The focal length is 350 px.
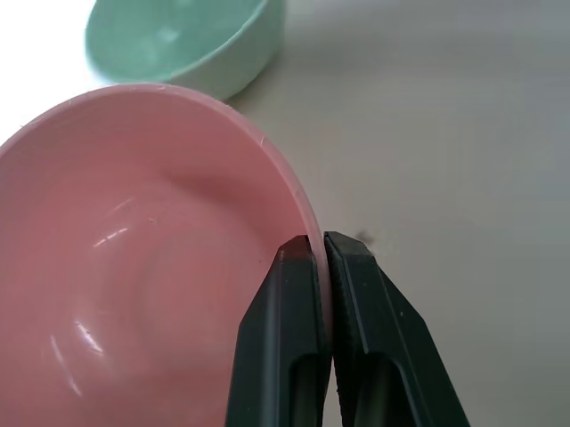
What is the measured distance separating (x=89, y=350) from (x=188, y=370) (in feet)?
0.14

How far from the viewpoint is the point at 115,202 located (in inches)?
5.45

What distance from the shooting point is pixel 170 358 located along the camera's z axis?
0.13 metres

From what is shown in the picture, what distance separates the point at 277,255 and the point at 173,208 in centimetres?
7.6

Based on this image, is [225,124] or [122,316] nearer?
[225,124]

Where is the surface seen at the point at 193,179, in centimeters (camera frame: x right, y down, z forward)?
(-3.3, -1.3, 12.8)

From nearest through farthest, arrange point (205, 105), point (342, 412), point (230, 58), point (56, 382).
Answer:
point (342, 412), point (205, 105), point (56, 382), point (230, 58)

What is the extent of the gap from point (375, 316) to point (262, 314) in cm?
2.1

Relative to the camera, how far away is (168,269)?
0.446 feet

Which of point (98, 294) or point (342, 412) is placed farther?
point (98, 294)

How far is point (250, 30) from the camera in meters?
0.17

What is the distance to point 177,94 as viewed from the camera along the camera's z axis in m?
0.09

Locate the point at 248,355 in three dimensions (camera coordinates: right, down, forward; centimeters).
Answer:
(-0.6, 2.4, 6.0)

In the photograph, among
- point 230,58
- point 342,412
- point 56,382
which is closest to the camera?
point 342,412

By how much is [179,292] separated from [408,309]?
0.09 m

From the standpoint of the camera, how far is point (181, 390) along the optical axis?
127 mm

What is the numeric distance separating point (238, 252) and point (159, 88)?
0.201 ft

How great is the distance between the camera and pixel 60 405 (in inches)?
4.95

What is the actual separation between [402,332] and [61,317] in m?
0.13

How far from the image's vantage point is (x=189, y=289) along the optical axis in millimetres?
133

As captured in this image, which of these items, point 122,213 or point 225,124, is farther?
point 122,213

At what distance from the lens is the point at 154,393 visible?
0.422 feet

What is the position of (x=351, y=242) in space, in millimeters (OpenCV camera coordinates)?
(16, 6, 82)
